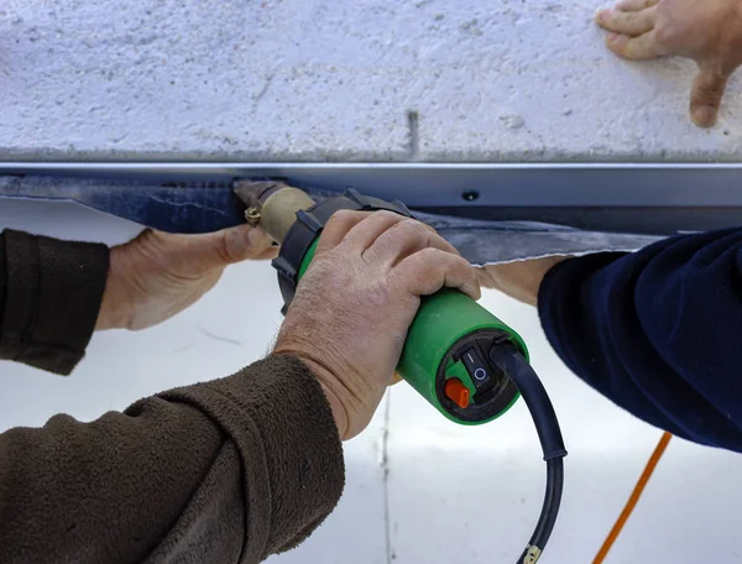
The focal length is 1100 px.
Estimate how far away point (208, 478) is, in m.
0.711
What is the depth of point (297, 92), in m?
1.046
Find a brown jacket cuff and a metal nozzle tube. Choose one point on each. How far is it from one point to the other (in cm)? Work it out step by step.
Brown jacket cuff: at (276, 449), depth ≈ 73.7 cm
Metal nozzle tube: at (273, 205), depth ≈ 94.8 cm
Difference in the image plane ≈ 17.9 cm
Depth difference = 94.8 - 73.7 = 21.1 cm
Distance = √(difference in the image plane² + depth difference²) = √(17.9² + 21.1²) = 27.7 cm
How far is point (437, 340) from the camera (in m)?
0.767
